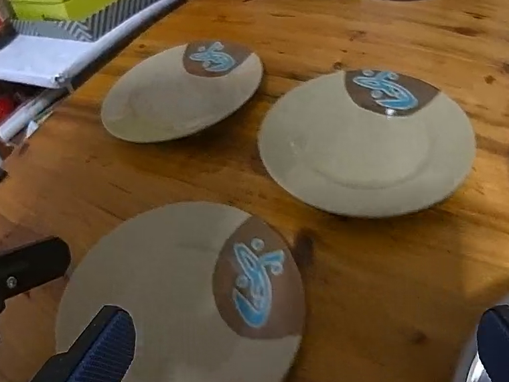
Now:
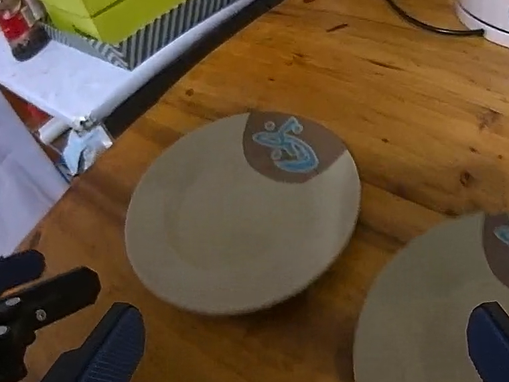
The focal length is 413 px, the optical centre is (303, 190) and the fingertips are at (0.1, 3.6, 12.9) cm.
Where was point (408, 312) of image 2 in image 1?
[296, 130]
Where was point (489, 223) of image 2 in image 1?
[349, 75]
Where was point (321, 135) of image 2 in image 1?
[237, 48]
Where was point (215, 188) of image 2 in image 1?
[163, 88]
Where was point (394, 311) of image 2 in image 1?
[285, 130]
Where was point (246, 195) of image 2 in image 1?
[184, 89]
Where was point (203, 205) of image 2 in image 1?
[155, 97]
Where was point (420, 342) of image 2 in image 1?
[304, 140]
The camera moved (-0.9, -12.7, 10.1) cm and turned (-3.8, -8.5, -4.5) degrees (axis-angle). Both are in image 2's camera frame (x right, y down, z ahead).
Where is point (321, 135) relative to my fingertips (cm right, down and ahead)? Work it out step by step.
Same point in image 1: (237, 48)
Lens distortion: too large to triangulate
Estimated depth ≈ 26.9 cm
Right of the camera = (x − centre x) × depth ÷ focal length = (321 − 303) × 26.9 ÷ 413 = 1.2 cm
Down from the camera = (y − centre y) × depth ÷ focal length = (135 − 190) × 26.9 ÷ 413 = -3.6 cm
From the fingertips = (right, down, depth) − fingertips = (1.2, -3.6, 26.9) − (0.1, 3.6, 12.9) = (1.1, -7.2, 14.0) cm
Would the fingertips close on that exact spot? no
